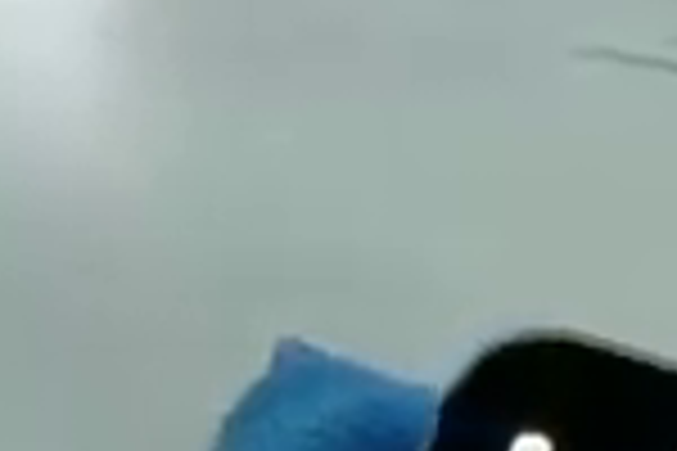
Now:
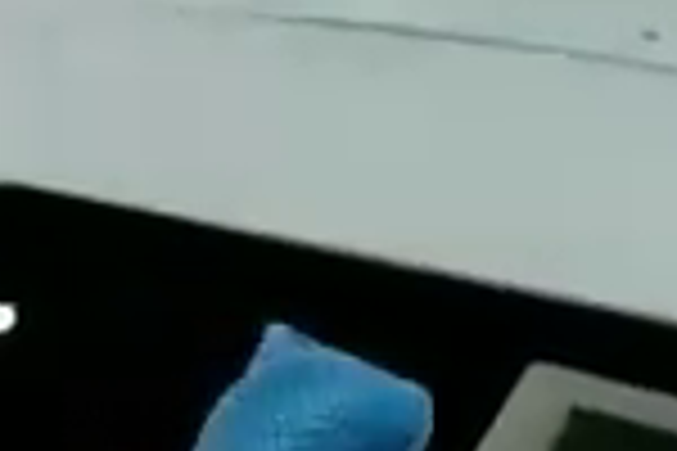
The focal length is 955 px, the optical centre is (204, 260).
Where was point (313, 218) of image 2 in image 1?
out of view
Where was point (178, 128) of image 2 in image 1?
out of view
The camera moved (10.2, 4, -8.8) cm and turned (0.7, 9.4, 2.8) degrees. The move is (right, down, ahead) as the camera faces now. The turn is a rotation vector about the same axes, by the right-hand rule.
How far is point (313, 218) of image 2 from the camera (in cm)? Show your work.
In image 1: out of view, so can't triangulate
Estimated depth ≈ 26.8 cm
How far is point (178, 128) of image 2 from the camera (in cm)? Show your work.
In image 1: out of view, so can't triangulate
Estimated depth ≈ 33.6 cm
